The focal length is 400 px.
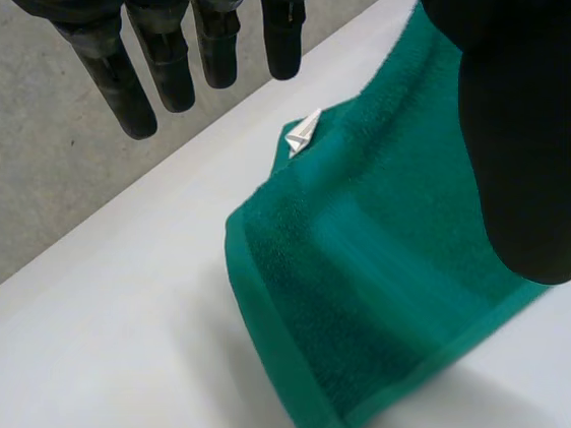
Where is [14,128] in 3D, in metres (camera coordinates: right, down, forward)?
(-0.375, -0.118, 0.561)

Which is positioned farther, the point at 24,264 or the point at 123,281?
the point at 24,264

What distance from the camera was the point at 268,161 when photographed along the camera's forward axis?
434mm

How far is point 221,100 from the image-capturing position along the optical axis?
710mm

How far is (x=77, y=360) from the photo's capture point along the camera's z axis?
31.3 cm

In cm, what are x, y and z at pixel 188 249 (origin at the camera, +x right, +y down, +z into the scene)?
(-8.8, 3.3, 36.4)

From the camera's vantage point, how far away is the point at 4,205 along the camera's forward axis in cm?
57.2

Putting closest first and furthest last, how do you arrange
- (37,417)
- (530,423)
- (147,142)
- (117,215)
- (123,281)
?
(530,423), (37,417), (123,281), (117,215), (147,142)

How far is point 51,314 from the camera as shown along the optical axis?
0.41 m

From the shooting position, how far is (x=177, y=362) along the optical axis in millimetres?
254

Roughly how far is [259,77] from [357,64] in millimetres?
248

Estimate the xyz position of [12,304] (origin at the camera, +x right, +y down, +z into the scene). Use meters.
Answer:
(-0.336, 0.112, 0.491)

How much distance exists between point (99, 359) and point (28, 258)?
1.278 ft

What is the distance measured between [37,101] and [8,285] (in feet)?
0.86

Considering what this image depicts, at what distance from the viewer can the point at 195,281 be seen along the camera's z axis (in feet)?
1.03

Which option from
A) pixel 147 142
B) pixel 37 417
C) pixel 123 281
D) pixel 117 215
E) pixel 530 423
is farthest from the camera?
pixel 147 142

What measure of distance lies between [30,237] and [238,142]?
346mm

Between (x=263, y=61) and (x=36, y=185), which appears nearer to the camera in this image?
(x=36, y=185)

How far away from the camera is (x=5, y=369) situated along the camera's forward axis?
0.36 metres

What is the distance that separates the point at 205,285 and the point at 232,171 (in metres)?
0.19

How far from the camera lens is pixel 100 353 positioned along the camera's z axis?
30.4cm

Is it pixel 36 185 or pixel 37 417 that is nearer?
pixel 37 417

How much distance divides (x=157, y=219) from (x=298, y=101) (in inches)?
9.55
